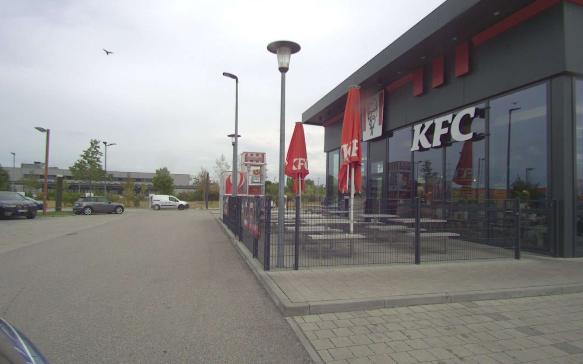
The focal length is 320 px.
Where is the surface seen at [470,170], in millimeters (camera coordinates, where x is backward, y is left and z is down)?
(-15048, -8125, -495)

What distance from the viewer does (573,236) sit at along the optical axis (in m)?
7.39

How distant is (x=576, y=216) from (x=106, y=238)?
13358 mm

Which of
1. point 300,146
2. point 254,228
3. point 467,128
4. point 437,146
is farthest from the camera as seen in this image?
point 300,146

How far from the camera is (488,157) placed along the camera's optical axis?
9.38 meters

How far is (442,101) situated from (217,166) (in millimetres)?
52957

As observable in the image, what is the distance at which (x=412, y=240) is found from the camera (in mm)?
9757

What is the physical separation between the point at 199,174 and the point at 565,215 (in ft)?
179

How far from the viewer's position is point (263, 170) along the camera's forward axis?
1848 cm

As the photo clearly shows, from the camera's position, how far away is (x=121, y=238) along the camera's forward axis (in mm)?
10932

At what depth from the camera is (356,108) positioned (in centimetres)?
869

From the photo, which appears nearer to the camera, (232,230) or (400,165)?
(232,230)

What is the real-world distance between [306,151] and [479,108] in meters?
6.11

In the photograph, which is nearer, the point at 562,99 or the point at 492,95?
the point at 562,99

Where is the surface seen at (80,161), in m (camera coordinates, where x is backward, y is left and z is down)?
(-27.40, 18.27, -1.74)

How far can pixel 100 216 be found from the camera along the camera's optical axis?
2381 centimetres

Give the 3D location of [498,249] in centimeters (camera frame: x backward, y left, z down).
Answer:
(-840, -523, 167)

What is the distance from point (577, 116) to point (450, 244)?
13.3 ft

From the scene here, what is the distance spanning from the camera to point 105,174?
2759cm

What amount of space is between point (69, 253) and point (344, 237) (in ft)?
25.4

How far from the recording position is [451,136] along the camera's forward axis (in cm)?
1079

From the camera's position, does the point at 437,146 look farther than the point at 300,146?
No

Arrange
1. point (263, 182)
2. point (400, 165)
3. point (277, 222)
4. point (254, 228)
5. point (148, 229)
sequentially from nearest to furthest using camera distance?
point (277, 222) < point (254, 228) < point (148, 229) < point (263, 182) < point (400, 165)
